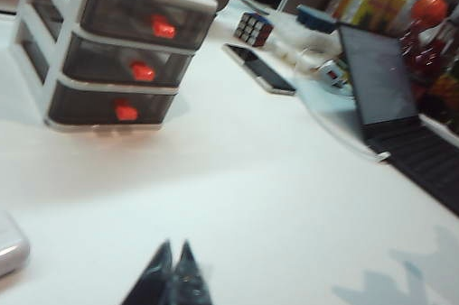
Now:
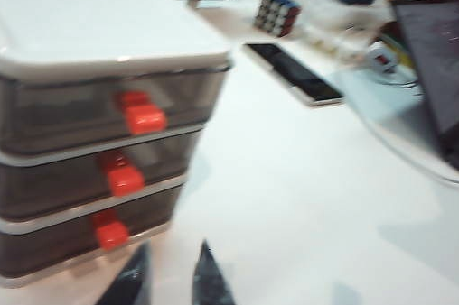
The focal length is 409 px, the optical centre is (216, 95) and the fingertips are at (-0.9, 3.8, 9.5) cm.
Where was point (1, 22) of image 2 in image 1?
out of view
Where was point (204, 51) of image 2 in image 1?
[203, 2]
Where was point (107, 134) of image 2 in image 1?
[141, 37]
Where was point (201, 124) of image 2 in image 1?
[193, 50]
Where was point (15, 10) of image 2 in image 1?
out of view
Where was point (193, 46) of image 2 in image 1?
out of view
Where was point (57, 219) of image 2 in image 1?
[99, 88]
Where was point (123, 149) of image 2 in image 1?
[145, 54]
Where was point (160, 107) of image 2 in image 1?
[173, 25]
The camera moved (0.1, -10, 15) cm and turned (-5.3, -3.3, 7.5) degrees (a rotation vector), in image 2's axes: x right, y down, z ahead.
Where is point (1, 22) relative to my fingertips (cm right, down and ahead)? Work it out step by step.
Same point in image 1: out of view, so can't triangulate
Depth by eye ≈ 19.1 cm
Right of the camera = (x - centre x) * depth / focal length = (1 - 216) * 19.1 / 409 = -10.0 cm
Down from the camera = (y - centre y) * depth / focal length = (22 - 95) * 19.1 / 409 = -3.4 cm
Offset = (right, down, depth) - fingertips = (-10.0, -3.4, 19.1) - (-0.9, 3.8, 9.5) = (-9.1, -7.2, 9.6) cm
Between the fingers? no
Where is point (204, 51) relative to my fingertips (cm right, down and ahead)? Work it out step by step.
Same point in image 1: (203, 2)
Lens distortion: small
Without the rotation = (203, 2) rotated by (5.3, 3.3, -7.5) degrees = (212, -38)
Disparity in y = -38 - 51 = -89 px
Pixels from centre = -38 - 95 = -133 px
Depth = (focal length * move down - pixels from centre * move ahead) / disparity = (409 * (-10) - (-133) * 15) / (-89) = (-4090 - (-1995)) / (-89) = -2095 / (-89) = 23.5 cm
Right of the camera = (x - centre x) * depth / focal length = (204 - 216) * 23.5 / 409 = -0.7 cm
Down from the camera = (y - centre y) * depth / focal length = (51 - 95) * 23.5 / 409 = -2.5 cm
Offset = (right, down, depth) - fingertips = (-0.7, -2.5, 23.5) - (-0.9, 3.8, 9.5) = (0.2, -6.3, 14.0) cm
Between the fingers? no
